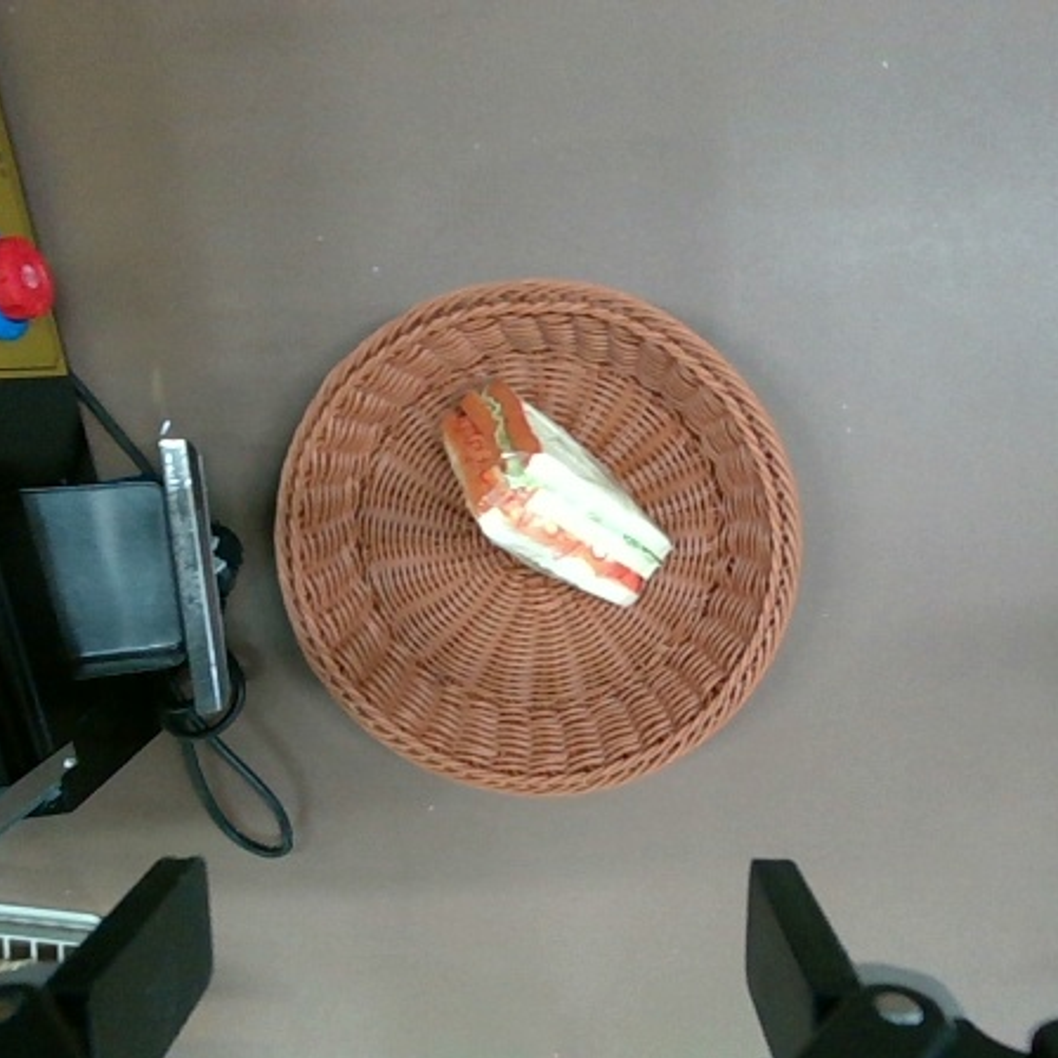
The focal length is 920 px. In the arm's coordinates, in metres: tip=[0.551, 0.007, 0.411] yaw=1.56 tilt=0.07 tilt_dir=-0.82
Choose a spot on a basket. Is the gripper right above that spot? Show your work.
Basket: at (386, 638)
Going straight down, the gripper lands at: (558, 552)
Error right in the picture ≈ -0.110 m
Error up in the picture ≈ -0.071 m
Picture right, in the arm's axes = (cos(yaw), sin(yaw)) = (cos(1.56), sin(1.56)) = (0.011, 1.000)
Picture up, in the arm's axes = (-sin(yaw), cos(yaw)) = (-1.000, 0.011)
Move = error right × picture right + error up × picture up = -0.110 × (0.011, 1.000) + (-0.071) × (-1.000, 0.011) = (0.070, -0.111) m
Goal = tip + move = (0.551, 0.007) + (0.070, -0.111) = (0.621, -0.104) m
Length of the move = √(0.070² + (-0.111)²) = 0.131 m
Lined up (within 0.02 m)? 0.131 ≥ 0.02, so no
